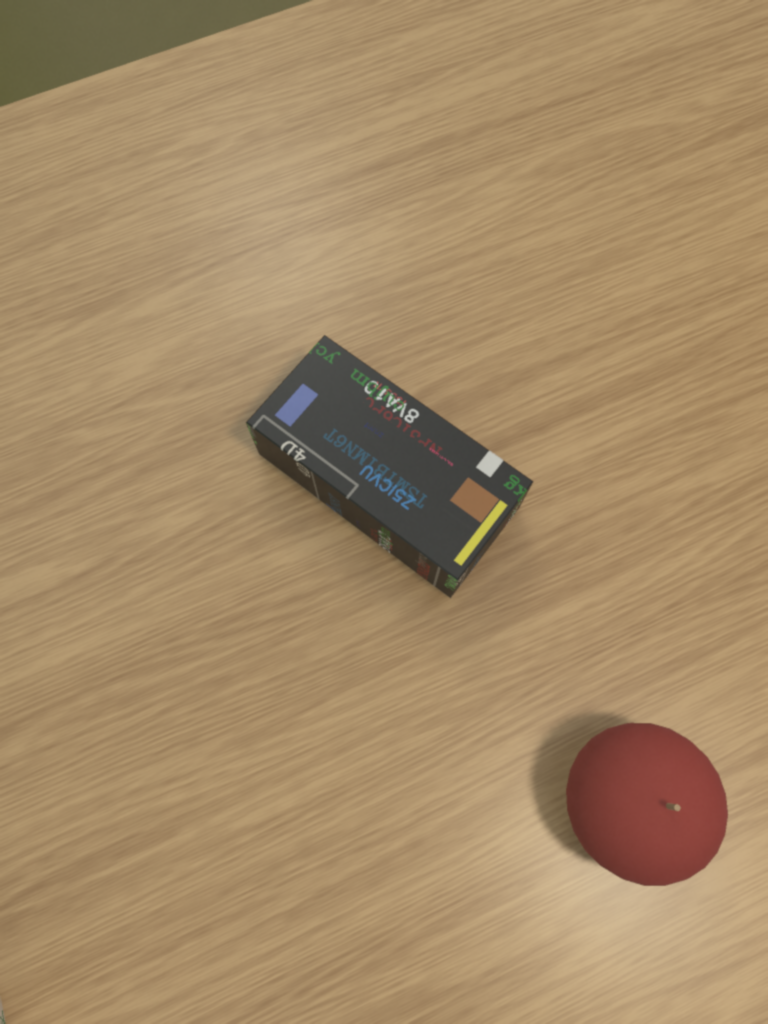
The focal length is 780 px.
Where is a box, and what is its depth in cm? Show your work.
Position in the image: (388, 464)
Edge pixels: (282, 382), (493, 540)
Size in the image = √((493 - 282)² + (540 - 382)²) = 264 px
Actual size ≈ 13.8 cm
Depth = focal length · actual size / size in the image = 780 · 13.8 / 264 = 40.8 cm
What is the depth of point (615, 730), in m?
0.362
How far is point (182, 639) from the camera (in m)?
0.417
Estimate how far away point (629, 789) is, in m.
0.335
